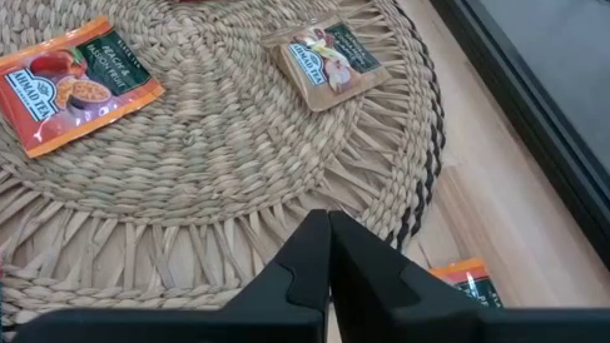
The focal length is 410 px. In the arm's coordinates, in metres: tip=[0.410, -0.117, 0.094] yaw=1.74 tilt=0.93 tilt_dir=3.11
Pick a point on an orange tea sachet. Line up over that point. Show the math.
Orange tea sachet: pixel (70, 83)
Going straight down, the gripper lands at: (252, 298)
Offset right in the picture: about -0.106 m
Offset up in the picture: about 0.102 m
Picture right, in the arm's axes = (cos(yaw), sin(yaw)) = (cos(1.74), sin(1.74)) = (-0.168, 0.986)
Picture up, in the arm's axes = (-sin(yaw), cos(yaw)) = (-0.986, -0.168)
Move = offset right * picture right + offset up * picture up = -0.106 * (-0.168, 0.986) + 0.102 * (-0.986, -0.168) = (-0.083, -0.122) m
New position = tip + move = (0.410, -0.117) + (-0.083, -0.122) = (0.327, -0.239) m
Length of the move = sqrt((-0.083)^2 + (-0.122)^2) = 0.148 m
Lined up before moving (within 0.02 m)? 0.148 >= 0.02, so no
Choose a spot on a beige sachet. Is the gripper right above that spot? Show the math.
Beige sachet: pixel (332, 69)
Going straight down, the gripper lands at: (252, 298)
Offset right in the picture: about 0.045 m
Offset up in the picture: about 0.152 m
Picture right, in the arm's axes = (cos(yaw), sin(yaw)) = (cos(1.74), sin(1.74)) = (-0.168, 0.986)
Picture up, in the arm's axes = (-sin(yaw), cos(yaw)) = (-0.986, -0.168)
Move = offset right * picture right + offset up * picture up = 0.045 * (-0.168, 0.986) + 0.152 * (-0.986, -0.168) = (-0.157, 0.019) m
New position = tip + move = (0.410, -0.117) + (-0.157, 0.019) = (0.253, -0.098) m
Length of the move = sqrt((-0.157)^2 + 0.019^2) = 0.158 m
Lined up (within 0.02 m)? 0.158 >= 0.02, so no
